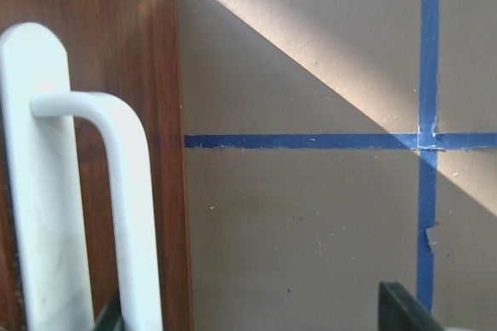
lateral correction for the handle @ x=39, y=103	left
